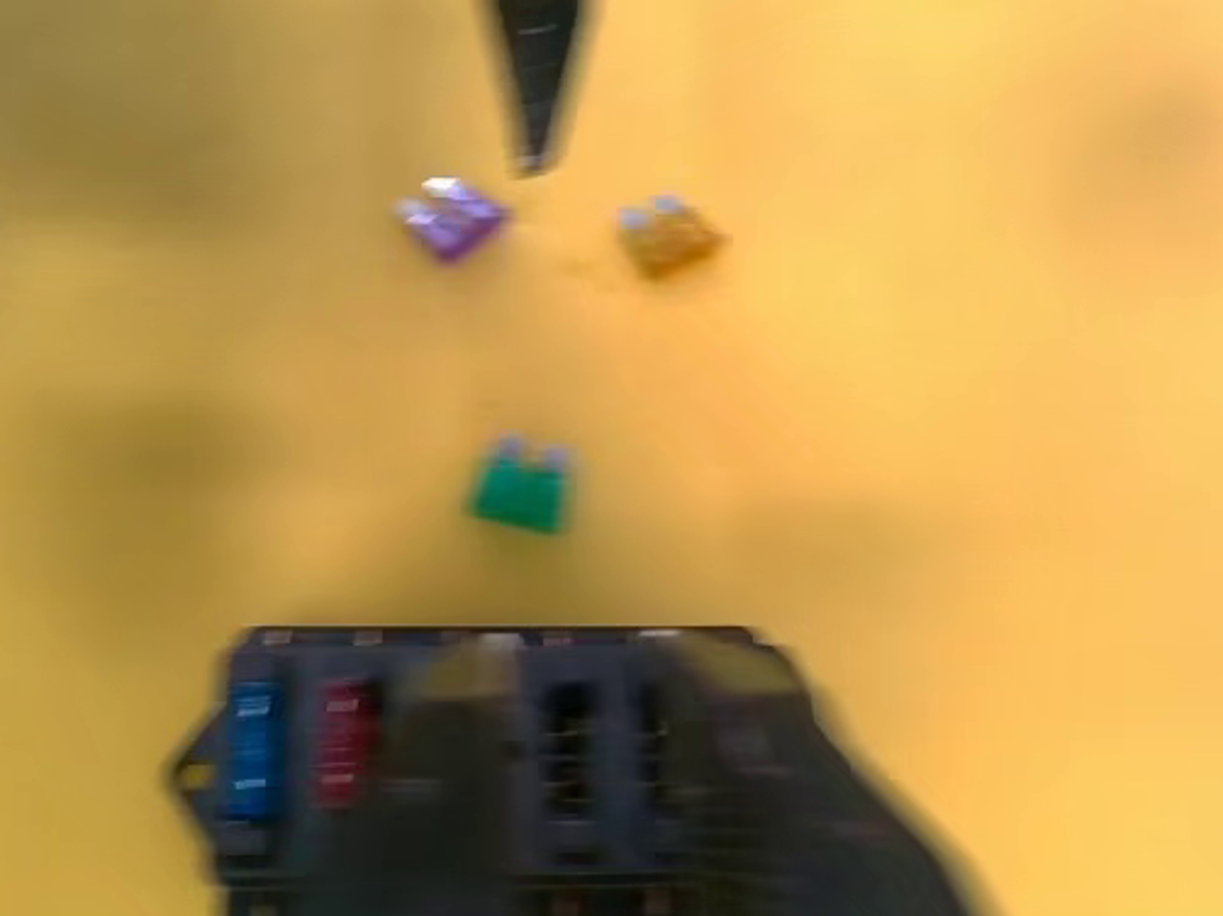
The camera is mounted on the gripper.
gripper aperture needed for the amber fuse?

approx. 0.018 meters

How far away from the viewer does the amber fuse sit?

approx. 0.206 meters

